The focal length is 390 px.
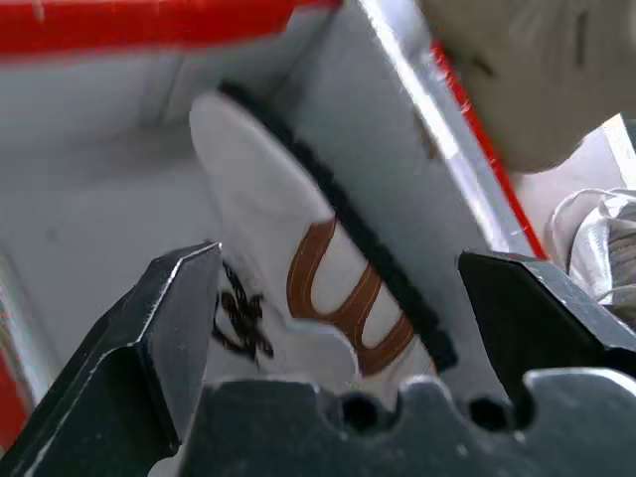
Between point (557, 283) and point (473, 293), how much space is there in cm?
2.6

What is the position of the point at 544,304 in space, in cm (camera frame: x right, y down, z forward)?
(4.2, 1.2, 7.0)

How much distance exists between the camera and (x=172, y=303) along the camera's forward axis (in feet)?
0.231

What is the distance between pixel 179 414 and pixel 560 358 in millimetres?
67

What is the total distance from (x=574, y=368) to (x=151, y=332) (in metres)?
0.069

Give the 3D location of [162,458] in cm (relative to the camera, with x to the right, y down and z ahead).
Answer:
(-2.6, 3.8, 6.7)

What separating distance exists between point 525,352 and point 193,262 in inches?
2.74

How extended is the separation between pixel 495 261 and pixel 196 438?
2.70 inches

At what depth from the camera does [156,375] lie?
6.1cm

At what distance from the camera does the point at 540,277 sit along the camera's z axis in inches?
2.89

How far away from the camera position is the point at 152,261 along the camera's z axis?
0.263 feet

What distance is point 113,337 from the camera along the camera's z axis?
6.1 centimetres

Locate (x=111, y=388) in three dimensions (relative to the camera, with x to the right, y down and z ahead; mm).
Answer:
(-30, 22, 58)

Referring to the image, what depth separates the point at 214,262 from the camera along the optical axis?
0.318 ft

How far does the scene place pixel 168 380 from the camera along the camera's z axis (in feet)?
0.214

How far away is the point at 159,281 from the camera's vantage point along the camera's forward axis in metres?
0.073

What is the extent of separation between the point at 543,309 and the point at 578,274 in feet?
1.033

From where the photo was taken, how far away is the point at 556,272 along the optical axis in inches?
2.94
